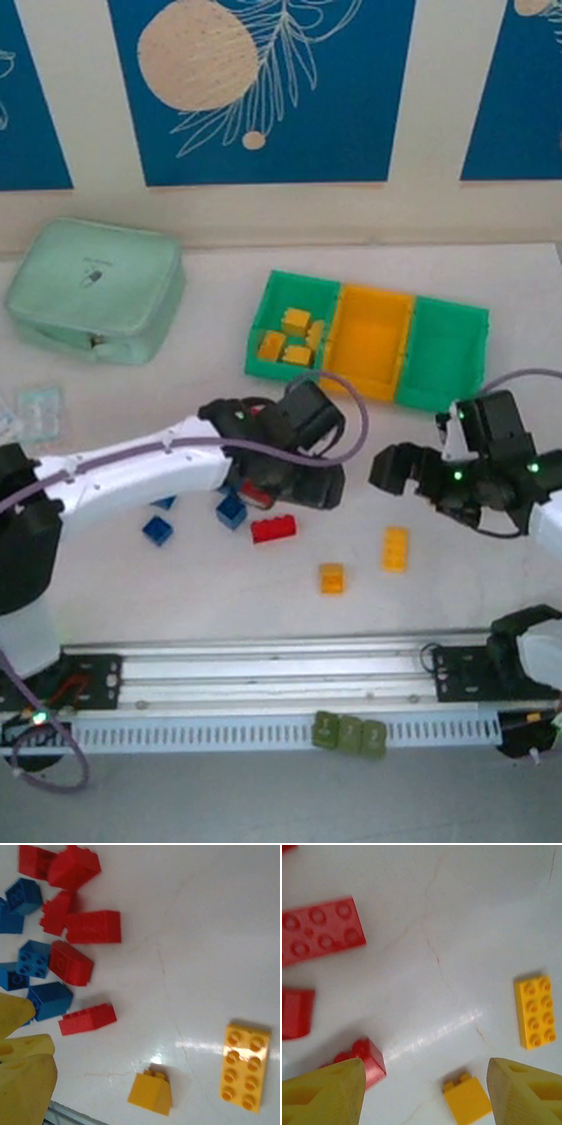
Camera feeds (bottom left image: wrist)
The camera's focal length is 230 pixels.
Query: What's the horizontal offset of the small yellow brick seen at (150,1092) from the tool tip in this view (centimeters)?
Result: Left by 1.7 centimeters.
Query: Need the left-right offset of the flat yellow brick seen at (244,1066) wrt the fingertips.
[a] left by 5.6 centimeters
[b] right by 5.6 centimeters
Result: b
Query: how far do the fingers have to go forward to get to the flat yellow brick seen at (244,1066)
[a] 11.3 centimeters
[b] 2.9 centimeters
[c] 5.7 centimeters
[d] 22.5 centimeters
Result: c
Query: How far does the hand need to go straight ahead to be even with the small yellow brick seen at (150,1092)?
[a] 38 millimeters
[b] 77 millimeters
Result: b
